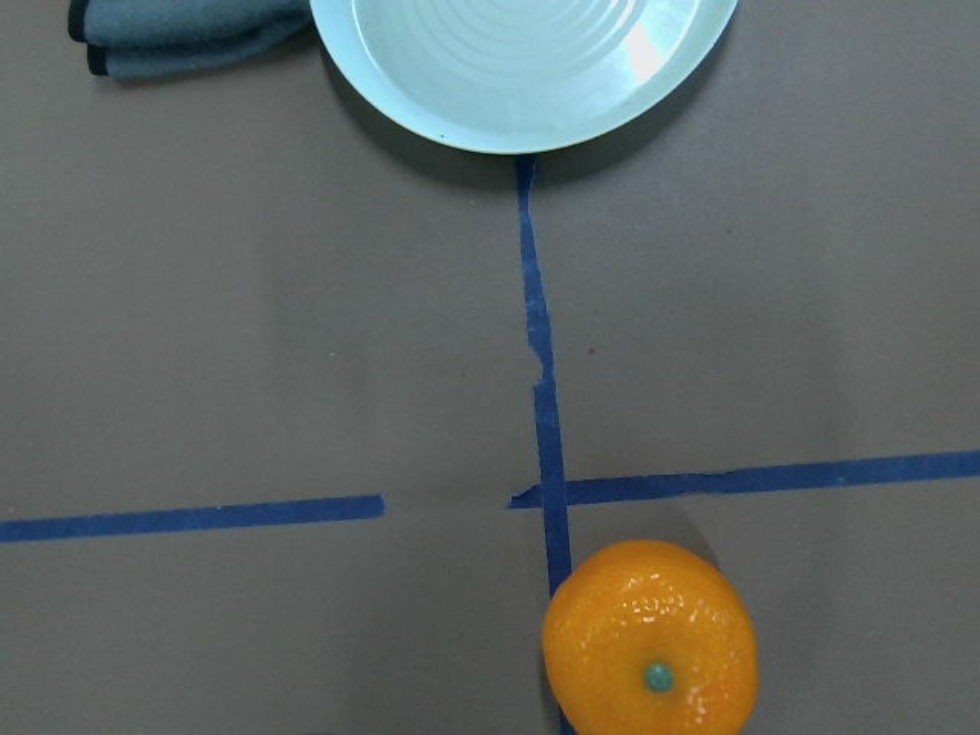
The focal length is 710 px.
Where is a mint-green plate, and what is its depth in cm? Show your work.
Location: (521, 69)
Opposite edges: (345, 77), (688, 77)
Span in pixels = 688 − 345 = 343 px
True span ≈ 14.4 cm
Distance from the camera = focal length × true span / span in pixels = 710 × 14.4 / 343 = 29.8 cm
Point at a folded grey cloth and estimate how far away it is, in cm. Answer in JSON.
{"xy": [186, 37], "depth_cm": 32.5}
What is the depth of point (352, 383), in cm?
31.2
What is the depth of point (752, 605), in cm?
28.1
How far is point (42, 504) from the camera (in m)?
0.330
